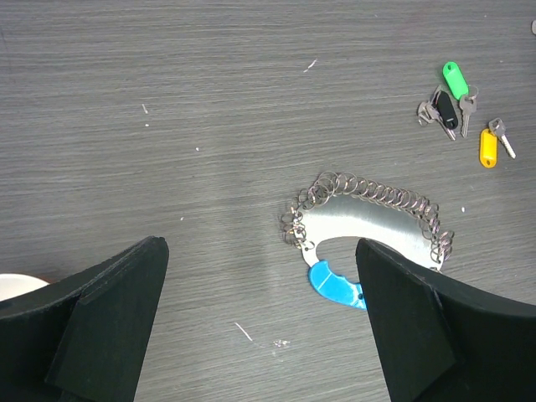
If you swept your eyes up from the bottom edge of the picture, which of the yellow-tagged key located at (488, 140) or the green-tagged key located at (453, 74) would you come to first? the yellow-tagged key
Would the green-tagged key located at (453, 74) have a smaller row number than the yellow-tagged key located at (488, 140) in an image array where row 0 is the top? yes
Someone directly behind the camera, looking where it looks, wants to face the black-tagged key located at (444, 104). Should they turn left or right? right
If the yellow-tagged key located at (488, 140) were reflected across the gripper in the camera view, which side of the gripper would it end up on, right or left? left
